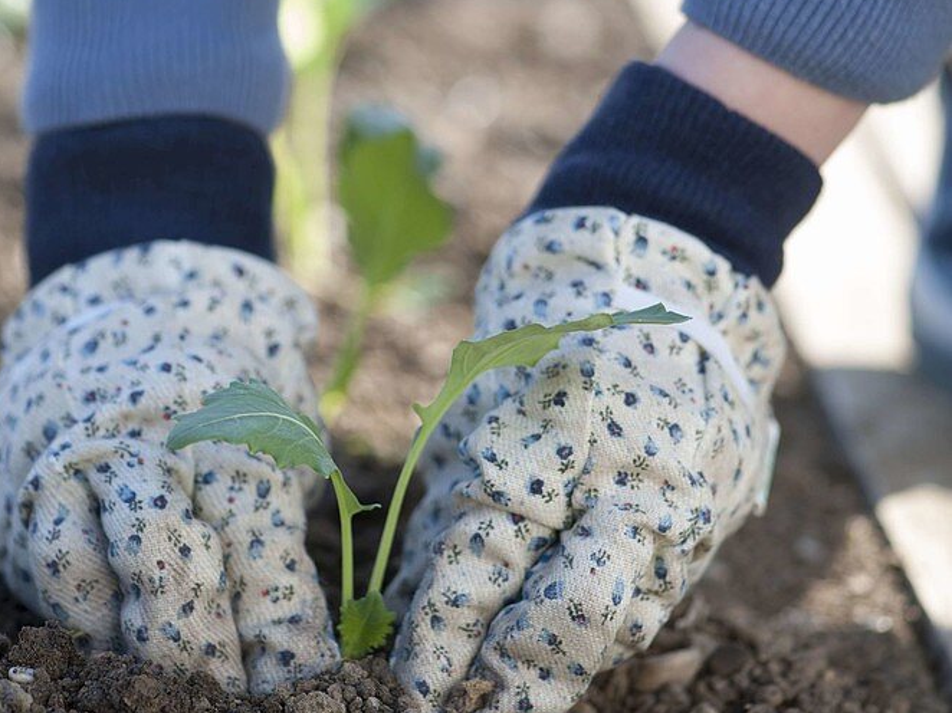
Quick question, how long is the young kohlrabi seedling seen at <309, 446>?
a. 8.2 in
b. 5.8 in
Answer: b. 5.8 in
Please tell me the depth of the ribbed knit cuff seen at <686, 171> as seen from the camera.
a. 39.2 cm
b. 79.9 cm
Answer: b. 79.9 cm
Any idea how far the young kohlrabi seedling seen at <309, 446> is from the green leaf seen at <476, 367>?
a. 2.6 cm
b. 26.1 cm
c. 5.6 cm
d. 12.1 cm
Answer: c. 5.6 cm
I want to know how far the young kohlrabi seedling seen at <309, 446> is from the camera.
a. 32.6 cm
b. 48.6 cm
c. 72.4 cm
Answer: c. 72.4 cm
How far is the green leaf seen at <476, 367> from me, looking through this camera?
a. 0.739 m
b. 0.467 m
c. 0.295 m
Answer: a. 0.739 m
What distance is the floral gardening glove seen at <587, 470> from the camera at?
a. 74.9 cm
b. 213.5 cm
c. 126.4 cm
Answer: a. 74.9 cm
